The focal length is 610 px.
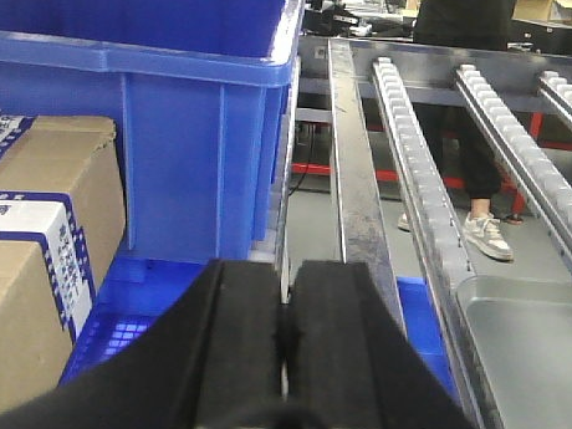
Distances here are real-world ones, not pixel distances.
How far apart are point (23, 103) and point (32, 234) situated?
81 millimetres

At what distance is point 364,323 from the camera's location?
0.320 ft

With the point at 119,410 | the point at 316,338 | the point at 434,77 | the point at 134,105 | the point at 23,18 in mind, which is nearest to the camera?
the point at 119,410

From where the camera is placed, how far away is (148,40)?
76.5 centimetres

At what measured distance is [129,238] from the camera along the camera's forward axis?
0.445 meters

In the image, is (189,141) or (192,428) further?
(189,141)

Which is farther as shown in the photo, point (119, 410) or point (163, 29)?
point (163, 29)

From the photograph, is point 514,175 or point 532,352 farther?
point 514,175

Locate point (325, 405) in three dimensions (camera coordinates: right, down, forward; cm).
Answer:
(0.5, 2.4, 7.9)

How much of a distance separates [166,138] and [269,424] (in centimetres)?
33.5

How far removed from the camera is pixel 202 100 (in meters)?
0.383

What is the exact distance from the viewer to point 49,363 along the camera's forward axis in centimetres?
30.5

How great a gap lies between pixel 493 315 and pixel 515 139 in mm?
427

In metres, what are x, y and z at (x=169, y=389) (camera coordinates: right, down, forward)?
(-0.014, 0.021, 0.076)

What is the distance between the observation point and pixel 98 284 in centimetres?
42.1

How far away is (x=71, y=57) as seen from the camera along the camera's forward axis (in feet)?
1.208

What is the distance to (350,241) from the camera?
1.708 feet

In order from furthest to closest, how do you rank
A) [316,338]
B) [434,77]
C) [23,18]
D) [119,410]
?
1. [434,77]
2. [23,18]
3. [316,338]
4. [119,410]

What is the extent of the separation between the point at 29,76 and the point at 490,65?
953mm

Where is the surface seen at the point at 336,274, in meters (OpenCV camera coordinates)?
(0.009, 0.011, 0.111)

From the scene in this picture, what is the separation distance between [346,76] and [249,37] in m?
0.198

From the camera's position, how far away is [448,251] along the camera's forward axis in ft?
1.772

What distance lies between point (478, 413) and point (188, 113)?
261mm
